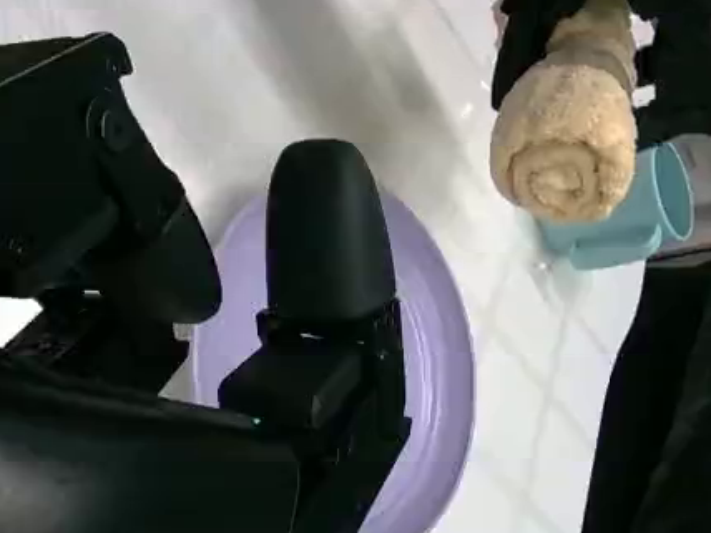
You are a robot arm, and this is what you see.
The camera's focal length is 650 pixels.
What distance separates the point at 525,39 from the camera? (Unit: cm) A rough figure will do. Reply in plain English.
The estimated depth of the point at 525,39 from the camera is 32 cm.

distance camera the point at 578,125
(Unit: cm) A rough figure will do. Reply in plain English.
In camera coordinates, the point at 578,125 has a depth of 28 cm.

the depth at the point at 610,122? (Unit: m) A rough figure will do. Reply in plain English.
The z-distance from the camera to the point at 610,122 is 0.28 m.

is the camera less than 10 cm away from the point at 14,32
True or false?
false

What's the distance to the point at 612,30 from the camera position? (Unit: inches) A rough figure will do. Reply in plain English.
The depth of the point at 612,30 is 12 in.

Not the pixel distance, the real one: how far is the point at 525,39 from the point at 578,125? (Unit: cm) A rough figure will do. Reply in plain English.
The estimated distance from the point at 578,125 to the point at 525,39 is 7 cm.

